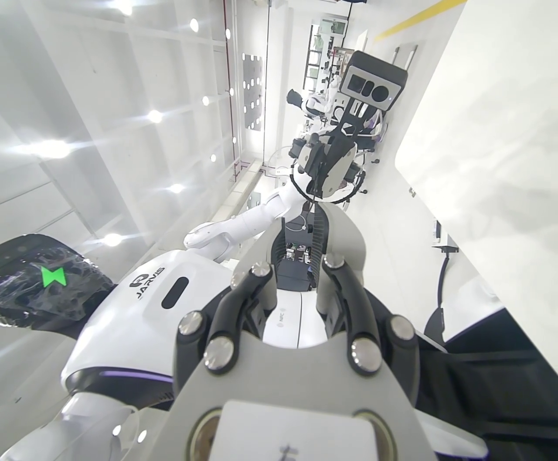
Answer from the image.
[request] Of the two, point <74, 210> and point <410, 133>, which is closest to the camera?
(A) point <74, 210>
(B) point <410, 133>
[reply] B
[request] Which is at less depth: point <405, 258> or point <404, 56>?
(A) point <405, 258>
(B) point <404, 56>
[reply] A
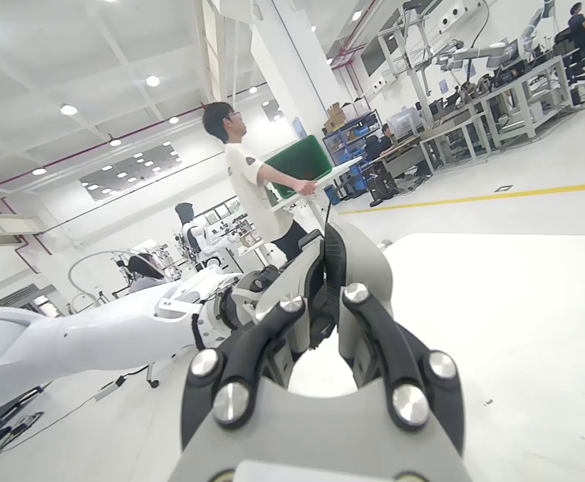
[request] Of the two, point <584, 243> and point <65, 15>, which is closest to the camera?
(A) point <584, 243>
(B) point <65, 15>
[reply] A
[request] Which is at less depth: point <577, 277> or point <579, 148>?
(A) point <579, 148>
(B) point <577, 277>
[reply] B
